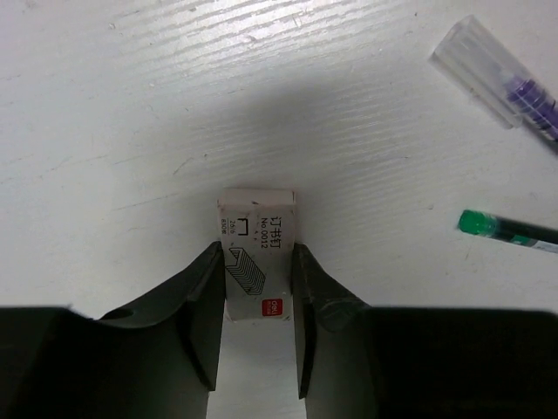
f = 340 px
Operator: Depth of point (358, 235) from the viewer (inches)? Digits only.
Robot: 5.8
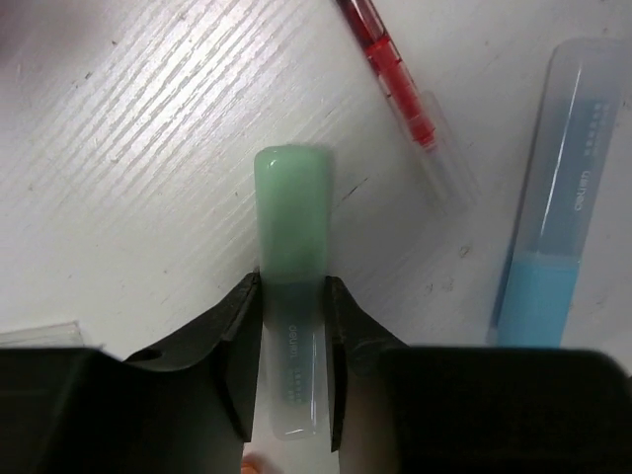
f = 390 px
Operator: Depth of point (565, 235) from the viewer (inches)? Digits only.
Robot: 5.5
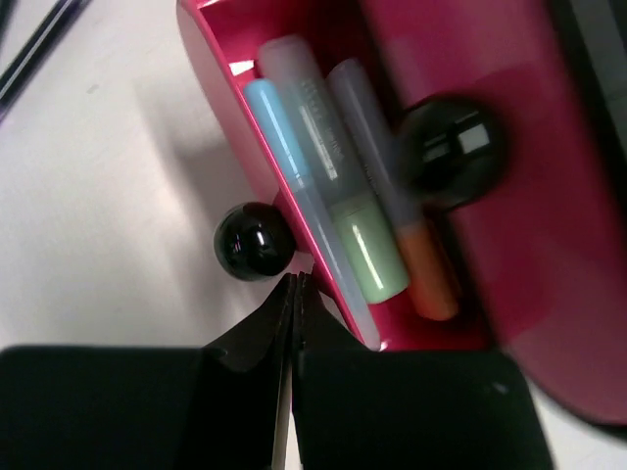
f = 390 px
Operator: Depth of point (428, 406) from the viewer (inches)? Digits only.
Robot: 1.2
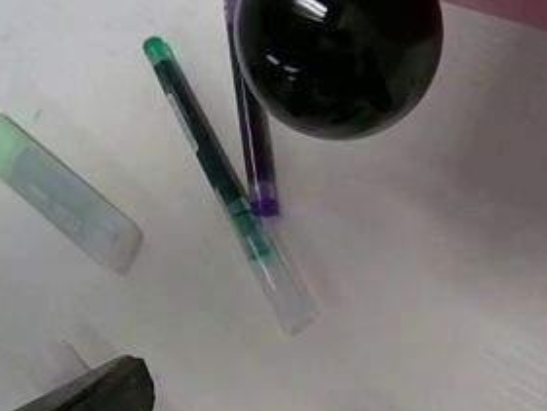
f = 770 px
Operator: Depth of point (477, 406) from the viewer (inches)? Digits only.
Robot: 9.5
